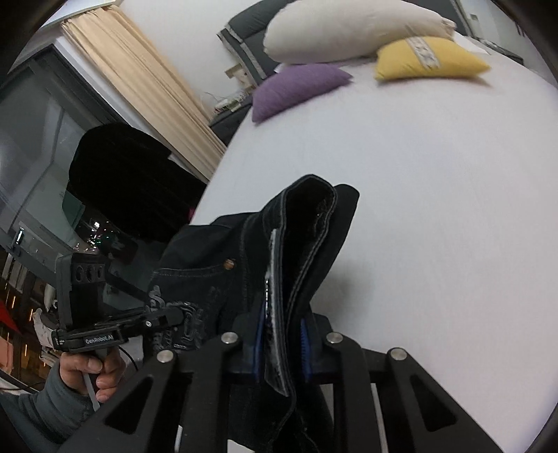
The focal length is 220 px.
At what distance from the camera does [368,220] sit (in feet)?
0.98

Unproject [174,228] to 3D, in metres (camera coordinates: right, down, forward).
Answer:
(-0.610, -0.083, 1.154)

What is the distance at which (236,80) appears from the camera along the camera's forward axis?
1.61m

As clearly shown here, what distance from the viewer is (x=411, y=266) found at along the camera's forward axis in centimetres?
22.8

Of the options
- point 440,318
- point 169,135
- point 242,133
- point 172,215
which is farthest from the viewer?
point 169,135

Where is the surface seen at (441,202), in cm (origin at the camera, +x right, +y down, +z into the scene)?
(23.4, -5.7, 24.4)

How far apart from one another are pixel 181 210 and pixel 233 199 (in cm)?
76.4

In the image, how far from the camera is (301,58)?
2.962ft

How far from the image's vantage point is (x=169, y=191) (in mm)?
1125

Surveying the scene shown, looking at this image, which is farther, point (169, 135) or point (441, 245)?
point (169, 135)

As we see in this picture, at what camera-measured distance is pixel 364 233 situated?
28.9cm

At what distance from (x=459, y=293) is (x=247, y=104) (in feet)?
5.96

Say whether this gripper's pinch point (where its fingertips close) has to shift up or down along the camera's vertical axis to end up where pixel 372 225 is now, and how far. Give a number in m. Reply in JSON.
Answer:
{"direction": "up", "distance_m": 0.060}

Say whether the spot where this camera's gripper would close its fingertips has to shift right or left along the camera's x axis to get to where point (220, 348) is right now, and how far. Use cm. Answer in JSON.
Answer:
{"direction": "left", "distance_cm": 2.3}

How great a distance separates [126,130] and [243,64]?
1.15 m

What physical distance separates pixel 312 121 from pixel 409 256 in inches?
20.43

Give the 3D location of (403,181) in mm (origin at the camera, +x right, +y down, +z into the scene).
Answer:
(202, -100, 300)

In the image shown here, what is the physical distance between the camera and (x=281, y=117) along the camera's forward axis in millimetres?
715

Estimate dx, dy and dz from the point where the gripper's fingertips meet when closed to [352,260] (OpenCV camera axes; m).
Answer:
(0.096, -0.013, 0.148)

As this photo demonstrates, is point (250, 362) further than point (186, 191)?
No

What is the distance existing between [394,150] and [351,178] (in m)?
0.11

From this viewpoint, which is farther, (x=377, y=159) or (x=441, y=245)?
(x=377, y=159)

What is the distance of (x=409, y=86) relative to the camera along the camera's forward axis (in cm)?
45.3

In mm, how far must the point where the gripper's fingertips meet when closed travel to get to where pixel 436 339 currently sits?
182

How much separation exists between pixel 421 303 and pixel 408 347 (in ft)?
0.17

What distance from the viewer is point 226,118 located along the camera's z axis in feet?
5.26

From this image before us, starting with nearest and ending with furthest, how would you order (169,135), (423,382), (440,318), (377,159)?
(423,382), (440,318), (377,159), (169,135)
